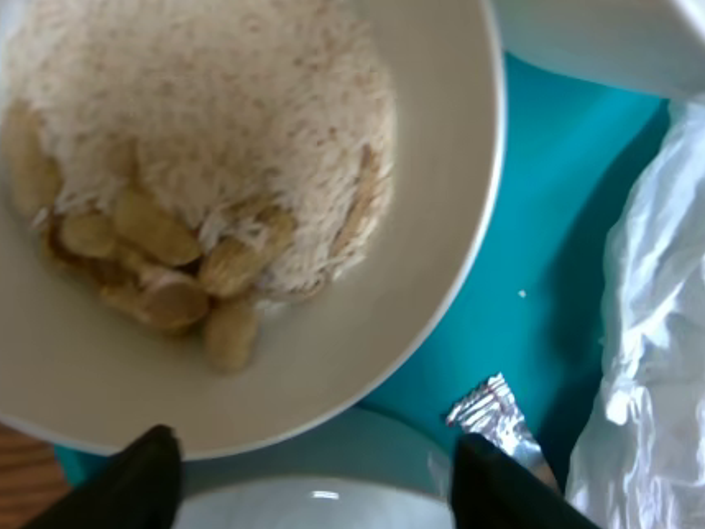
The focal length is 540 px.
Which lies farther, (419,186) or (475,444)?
(419,186)

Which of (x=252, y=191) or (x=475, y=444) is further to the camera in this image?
(x=252, y=191)

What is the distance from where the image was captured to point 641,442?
12.2cm

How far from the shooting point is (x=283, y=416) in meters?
0.102

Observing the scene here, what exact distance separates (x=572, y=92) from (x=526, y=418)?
0.297ft

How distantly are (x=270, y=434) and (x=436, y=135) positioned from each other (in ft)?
0.214

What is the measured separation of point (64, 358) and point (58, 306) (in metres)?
0.014

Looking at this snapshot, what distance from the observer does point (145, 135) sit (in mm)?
114

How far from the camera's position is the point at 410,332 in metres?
0.097

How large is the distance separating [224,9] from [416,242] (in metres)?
0.065

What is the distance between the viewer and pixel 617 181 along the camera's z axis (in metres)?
0.139

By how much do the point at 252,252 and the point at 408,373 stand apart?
62 mm

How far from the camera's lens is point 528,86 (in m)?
0.130

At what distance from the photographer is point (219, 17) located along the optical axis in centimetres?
11.3

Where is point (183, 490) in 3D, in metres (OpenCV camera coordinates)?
(-0.033, 0.044, 0.101)

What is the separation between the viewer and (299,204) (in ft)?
0.391

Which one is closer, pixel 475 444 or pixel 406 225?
pixel 475 444

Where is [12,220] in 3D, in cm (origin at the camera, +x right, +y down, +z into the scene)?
(-7.9, -1.0, 11.8)

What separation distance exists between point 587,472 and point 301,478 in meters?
0.078

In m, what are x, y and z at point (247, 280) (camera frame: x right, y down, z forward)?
(-0.024, 0.004, 0.119)

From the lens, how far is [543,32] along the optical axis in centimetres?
9.3
